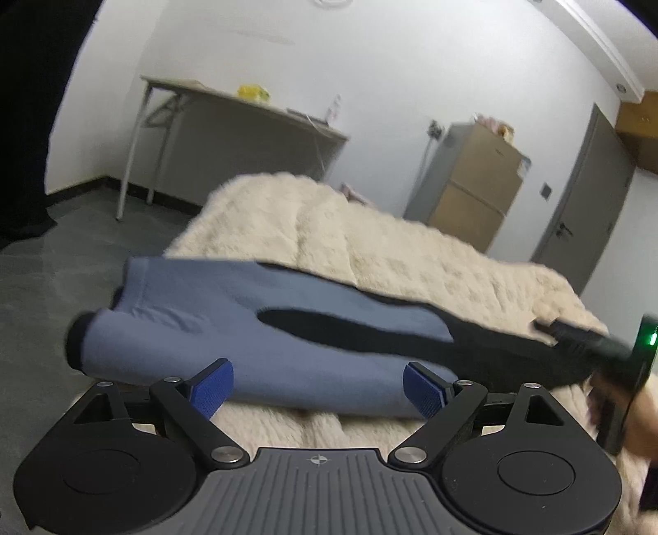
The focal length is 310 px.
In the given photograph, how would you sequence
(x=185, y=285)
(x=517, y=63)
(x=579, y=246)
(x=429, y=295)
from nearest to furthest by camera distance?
(x=185, y=285) → (x=429, y=295) → (x=517, y=63) → (x=579, y=246)

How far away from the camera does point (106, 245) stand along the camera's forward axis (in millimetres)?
1082

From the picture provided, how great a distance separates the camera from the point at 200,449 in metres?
0.06

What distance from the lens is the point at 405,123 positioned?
4.739 ft

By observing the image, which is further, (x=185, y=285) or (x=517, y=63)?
(x=517, y=63)

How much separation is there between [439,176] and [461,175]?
0.16m

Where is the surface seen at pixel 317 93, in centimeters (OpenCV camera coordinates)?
(-0.2, -104.9, 137.3)

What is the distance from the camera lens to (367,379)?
21.0 cm

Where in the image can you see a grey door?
(583, 197)

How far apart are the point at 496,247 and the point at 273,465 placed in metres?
2.10

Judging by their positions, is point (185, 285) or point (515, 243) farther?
point (515, 243)

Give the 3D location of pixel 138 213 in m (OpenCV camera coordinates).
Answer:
(-0.971, -0.439, 1.441)

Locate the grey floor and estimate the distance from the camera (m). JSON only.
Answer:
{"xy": [61, 268], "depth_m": 0.844}

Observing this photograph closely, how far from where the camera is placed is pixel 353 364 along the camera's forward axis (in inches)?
8.86

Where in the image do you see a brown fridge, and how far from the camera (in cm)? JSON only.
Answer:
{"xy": [477, 181], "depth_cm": 122.4}

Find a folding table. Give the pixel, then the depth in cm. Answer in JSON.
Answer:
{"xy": [226, 95], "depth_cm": 102.3}

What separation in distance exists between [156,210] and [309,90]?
107.5cm

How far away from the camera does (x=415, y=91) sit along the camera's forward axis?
1357 millimetres

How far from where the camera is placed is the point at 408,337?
0.30 meters

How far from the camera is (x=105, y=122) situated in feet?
4.08

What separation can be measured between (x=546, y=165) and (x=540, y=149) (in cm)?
12.1

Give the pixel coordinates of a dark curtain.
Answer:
(24, 123)

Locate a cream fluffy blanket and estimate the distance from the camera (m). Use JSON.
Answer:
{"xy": [370, 246], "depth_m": 0.542}
